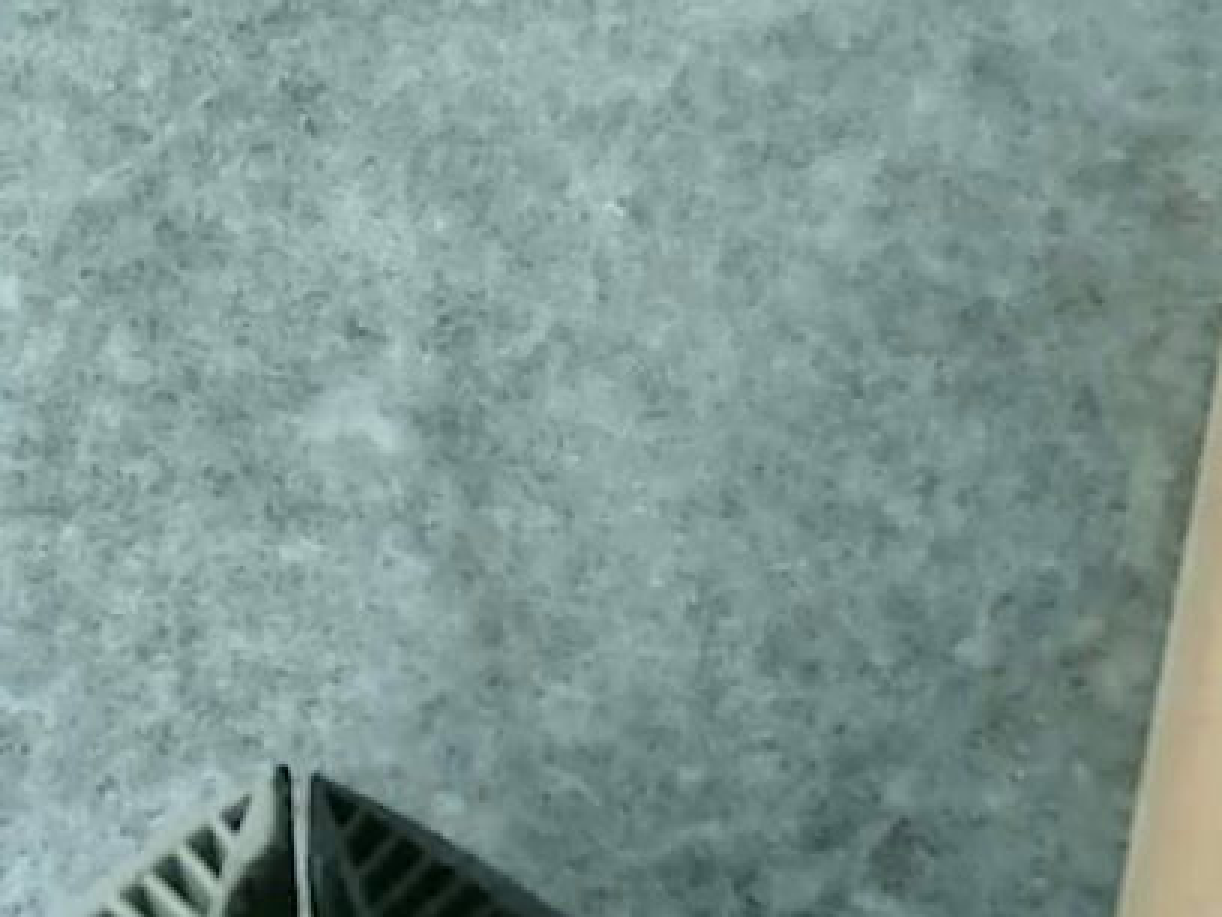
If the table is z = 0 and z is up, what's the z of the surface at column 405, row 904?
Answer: Its height is 3.7 cm.
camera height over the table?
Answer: It's 14.7 cm up.
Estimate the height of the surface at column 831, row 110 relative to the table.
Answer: It's 0.0 cm up.
